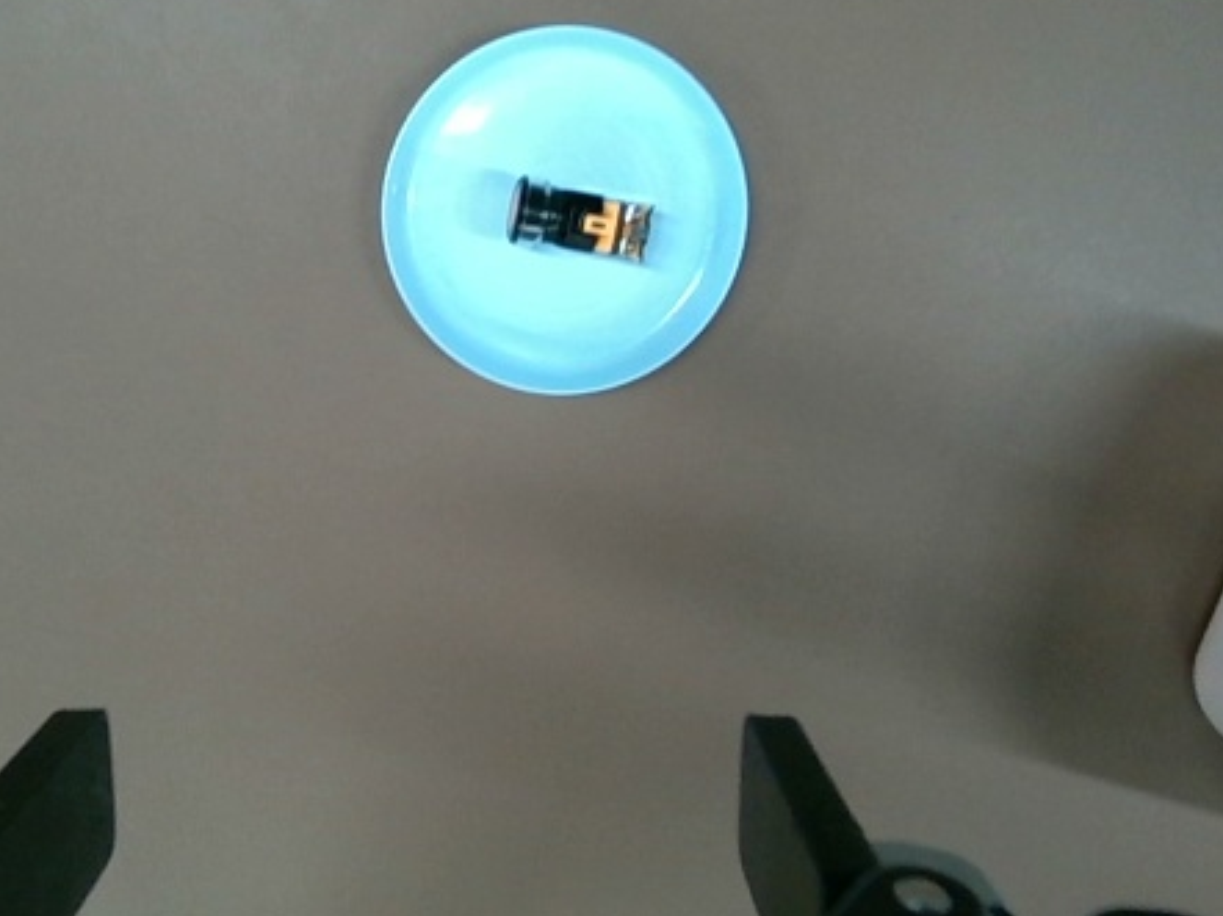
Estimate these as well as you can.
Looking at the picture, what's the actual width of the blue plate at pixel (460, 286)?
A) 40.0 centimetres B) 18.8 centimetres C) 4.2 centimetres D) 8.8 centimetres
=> B)
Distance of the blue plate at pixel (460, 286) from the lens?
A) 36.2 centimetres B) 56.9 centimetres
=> B)
